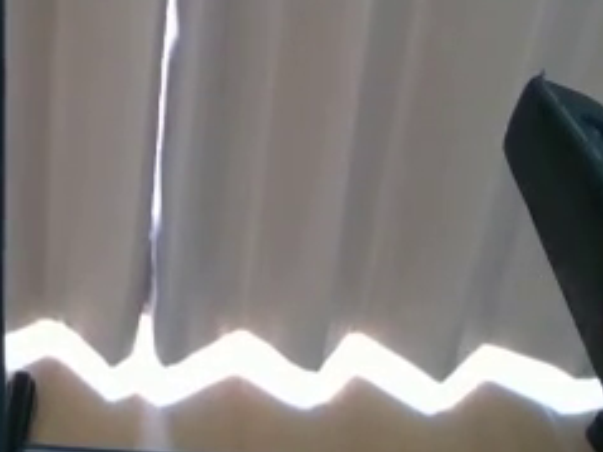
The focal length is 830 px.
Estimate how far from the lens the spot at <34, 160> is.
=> 937 millimetres
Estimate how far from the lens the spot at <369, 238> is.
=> 1061 millimetres
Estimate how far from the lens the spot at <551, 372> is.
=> 1180 millimetres
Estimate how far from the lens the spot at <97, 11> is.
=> 863 millimetres
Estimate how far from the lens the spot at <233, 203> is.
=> 1010 millimetres
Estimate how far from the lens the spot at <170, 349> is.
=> 1075 millimetres
